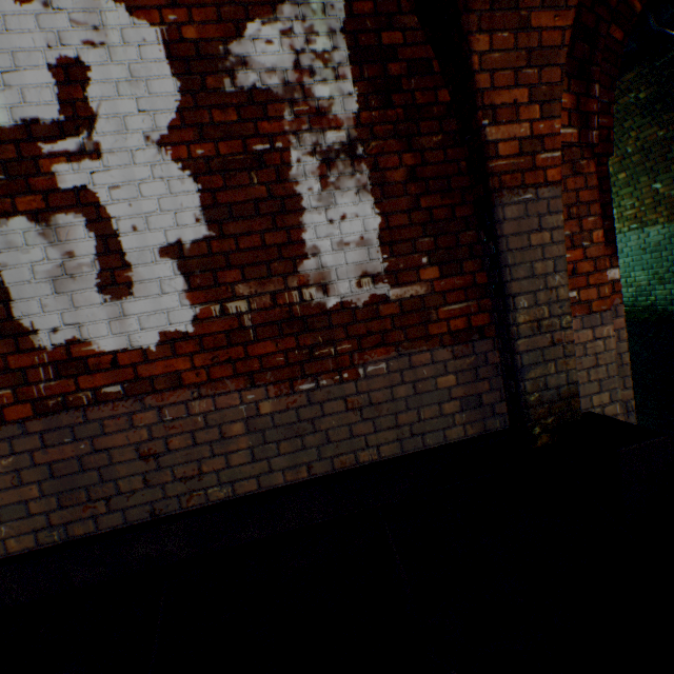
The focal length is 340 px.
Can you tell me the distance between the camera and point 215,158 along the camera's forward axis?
1969 mm

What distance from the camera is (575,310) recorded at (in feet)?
7.56

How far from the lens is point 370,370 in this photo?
2.19m

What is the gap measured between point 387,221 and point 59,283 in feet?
6.34

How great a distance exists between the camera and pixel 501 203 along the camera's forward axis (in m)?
2.06

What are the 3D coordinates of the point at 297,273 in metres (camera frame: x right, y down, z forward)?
(-0.24, -0.39, 2.08)

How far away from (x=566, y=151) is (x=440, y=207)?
0.92 meters

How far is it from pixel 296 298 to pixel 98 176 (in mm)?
1276

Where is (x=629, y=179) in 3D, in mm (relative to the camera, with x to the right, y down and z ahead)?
(5044, -2717, 5816)

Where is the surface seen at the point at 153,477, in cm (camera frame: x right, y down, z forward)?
(-109, 84, 200)

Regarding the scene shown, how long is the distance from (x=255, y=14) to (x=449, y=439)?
114 inches

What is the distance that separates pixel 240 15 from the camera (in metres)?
1.95

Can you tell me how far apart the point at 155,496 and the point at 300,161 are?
220cm

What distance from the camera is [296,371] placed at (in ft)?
6.93

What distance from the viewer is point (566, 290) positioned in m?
2.18

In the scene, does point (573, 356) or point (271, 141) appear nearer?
point (271, 141)

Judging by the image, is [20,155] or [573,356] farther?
[573,356]

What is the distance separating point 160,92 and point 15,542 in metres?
2.67

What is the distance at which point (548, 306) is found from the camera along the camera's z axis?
2168 mm

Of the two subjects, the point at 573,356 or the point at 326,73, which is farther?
the point at 573,356

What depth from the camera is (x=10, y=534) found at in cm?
189
